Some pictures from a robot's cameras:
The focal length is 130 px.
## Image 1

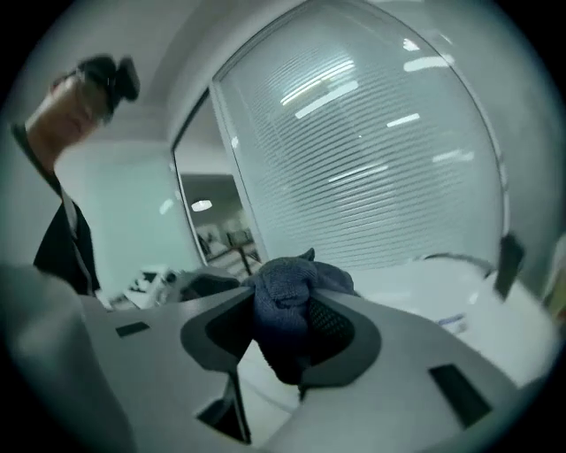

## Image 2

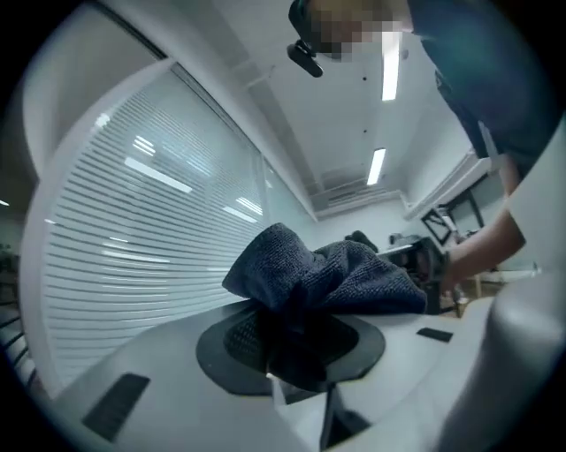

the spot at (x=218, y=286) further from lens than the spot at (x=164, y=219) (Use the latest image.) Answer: yes
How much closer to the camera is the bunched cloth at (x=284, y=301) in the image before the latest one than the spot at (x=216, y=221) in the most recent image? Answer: 51.7 cm
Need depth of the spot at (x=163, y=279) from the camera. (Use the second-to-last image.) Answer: 16.7 cm
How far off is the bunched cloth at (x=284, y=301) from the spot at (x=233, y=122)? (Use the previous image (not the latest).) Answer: 91.2 cm
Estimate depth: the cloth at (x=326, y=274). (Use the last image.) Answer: 7.7 cm
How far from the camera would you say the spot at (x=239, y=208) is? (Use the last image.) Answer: 79.6 cm
